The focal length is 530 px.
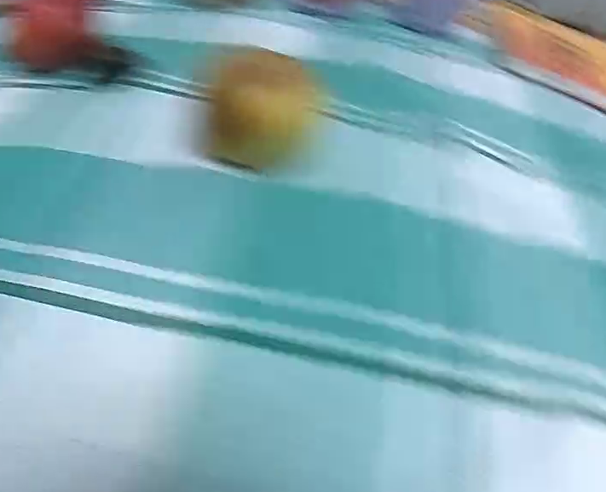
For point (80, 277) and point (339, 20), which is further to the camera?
point (339, 20)

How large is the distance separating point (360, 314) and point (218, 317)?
52mm

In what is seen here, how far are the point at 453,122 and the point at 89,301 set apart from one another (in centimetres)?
25.5

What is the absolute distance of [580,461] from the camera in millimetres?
159

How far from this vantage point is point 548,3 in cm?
110.1

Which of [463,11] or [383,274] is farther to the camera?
[463,11]

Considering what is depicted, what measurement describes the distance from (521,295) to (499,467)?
0.09m

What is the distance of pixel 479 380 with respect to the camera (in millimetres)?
179

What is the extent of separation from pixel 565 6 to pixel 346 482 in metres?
1.33

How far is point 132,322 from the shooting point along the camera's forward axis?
0.18 m

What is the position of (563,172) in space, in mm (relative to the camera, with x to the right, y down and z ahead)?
(170, -56, 314)

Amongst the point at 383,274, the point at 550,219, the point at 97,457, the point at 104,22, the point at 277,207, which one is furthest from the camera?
the point at 104,22

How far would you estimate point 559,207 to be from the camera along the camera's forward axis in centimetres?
27.9

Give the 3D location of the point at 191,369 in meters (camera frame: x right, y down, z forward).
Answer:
(-0.037, 0.040, 0.166)

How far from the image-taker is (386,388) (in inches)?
6.74

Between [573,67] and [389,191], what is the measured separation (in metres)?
0.32

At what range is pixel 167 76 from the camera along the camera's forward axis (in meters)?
0.33

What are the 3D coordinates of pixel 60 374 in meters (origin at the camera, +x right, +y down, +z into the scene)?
(-0.080, 0.040, 0.157)

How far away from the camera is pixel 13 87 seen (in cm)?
31.7

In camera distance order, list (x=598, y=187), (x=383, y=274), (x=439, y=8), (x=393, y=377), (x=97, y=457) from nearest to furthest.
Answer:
(x=97, y=457)
(x=393, y=377)
(x=383, y=274)
(x=598, y=187)
(x=439, y=8)

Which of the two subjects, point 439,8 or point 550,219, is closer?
point 550,219

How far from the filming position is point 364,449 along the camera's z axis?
0.15 metres

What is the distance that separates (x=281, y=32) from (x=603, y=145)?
274 mm
